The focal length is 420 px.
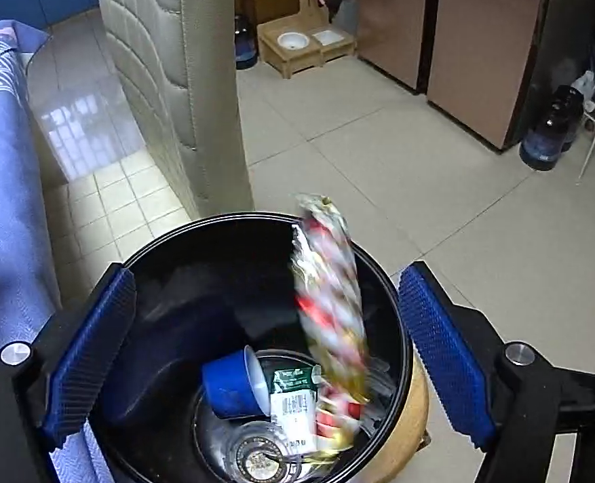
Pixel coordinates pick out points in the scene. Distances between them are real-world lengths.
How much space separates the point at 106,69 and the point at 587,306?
7.628 feet

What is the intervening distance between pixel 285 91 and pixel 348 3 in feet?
1.826

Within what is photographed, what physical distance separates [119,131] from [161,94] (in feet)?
4.322

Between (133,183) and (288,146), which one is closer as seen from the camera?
(133,183)

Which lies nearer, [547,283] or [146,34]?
[146,34]

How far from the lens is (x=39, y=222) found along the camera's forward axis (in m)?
0.281

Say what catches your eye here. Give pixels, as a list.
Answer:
- bin [159, 471]

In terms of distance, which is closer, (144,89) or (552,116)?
(144,89)

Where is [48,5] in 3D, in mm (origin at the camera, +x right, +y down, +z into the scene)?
(-1807, -1646, 2277)

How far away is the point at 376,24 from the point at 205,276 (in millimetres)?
1517

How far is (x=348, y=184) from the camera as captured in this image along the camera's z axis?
4.222ft

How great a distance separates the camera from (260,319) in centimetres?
42.0

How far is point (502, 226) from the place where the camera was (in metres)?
1.158

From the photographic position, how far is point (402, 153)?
1366mm

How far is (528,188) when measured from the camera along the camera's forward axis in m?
1.242

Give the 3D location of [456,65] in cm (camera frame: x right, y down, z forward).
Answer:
(56.5, -58.6, 128.9)

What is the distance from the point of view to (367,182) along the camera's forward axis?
1289mm

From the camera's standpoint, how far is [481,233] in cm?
114.7
